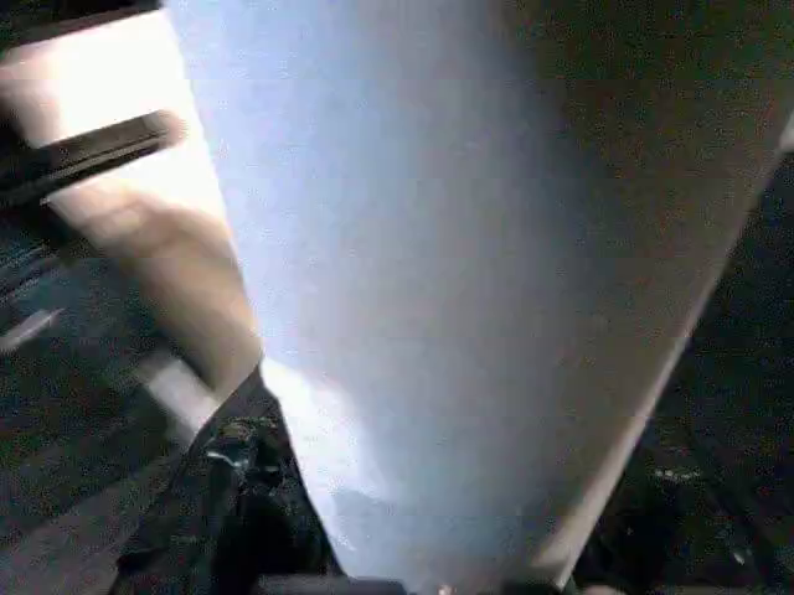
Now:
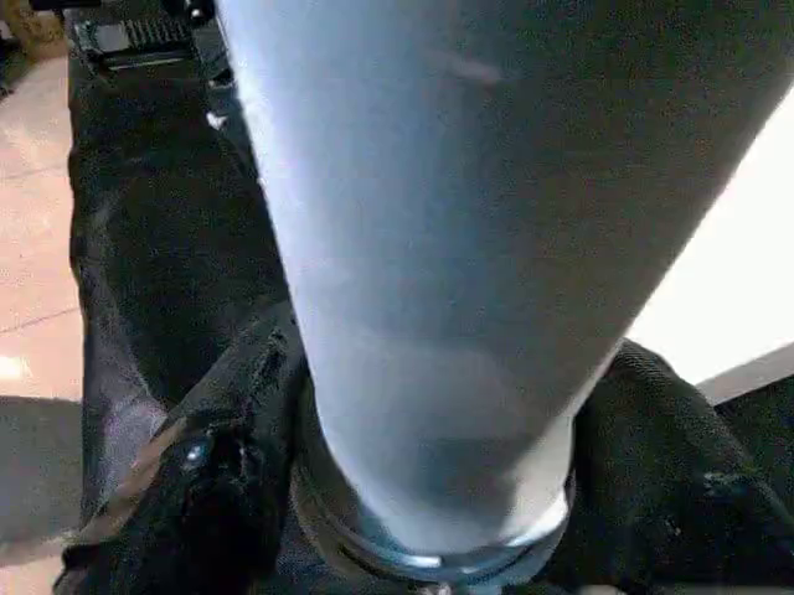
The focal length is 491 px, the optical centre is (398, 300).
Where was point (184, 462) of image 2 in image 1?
on the gripper
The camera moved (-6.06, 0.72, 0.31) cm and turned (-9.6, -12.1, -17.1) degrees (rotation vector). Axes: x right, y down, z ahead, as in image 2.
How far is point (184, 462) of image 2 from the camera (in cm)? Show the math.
In image 1: it moves with the camera, so can't triangulate
Depth ≈ 6.3 cm
